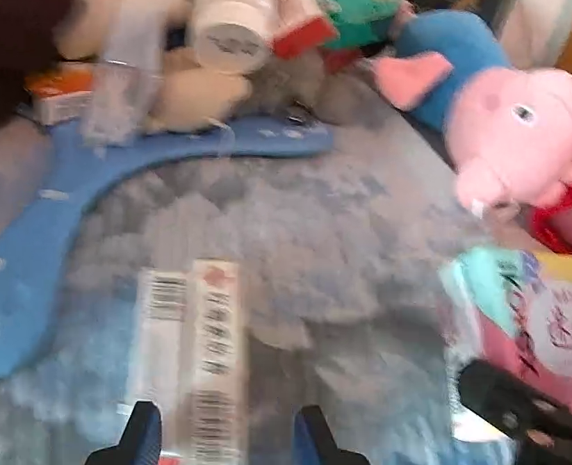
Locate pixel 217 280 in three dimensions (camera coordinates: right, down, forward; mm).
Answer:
(-25, 18, 157)

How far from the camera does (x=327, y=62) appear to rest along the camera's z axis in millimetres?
336

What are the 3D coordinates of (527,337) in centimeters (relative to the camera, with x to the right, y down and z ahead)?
(9.2, 3.5, 13.8)

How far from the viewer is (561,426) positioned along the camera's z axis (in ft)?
0.305

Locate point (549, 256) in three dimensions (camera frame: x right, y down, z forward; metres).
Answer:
(0.116, 0.005, 0.161)

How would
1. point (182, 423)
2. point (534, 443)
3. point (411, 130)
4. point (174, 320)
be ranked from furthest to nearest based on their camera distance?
point (411, 130) > point (174, 320) > point (182, 423) > point (534, 443)

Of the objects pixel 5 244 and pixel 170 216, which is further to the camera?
pixel 170 216

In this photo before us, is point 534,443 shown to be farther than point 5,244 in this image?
No

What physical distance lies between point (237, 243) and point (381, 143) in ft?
0.517

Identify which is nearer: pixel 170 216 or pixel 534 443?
pixel 534 443

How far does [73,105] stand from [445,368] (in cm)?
25.9

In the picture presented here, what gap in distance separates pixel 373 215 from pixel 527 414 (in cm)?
15.7

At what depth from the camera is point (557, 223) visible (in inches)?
11.04

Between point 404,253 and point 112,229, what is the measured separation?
15.7cm

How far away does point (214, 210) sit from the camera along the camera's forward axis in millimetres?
223

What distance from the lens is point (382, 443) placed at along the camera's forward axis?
155 millimetres

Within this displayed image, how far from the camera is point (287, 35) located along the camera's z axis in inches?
9.93

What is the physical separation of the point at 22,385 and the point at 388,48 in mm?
350

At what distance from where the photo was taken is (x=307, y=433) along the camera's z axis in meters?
0.100

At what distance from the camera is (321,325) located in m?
0.188

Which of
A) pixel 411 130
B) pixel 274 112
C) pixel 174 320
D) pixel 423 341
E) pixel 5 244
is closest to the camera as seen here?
pixel 174 320

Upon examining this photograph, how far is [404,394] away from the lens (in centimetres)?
17.3

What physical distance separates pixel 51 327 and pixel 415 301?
0.174 metres
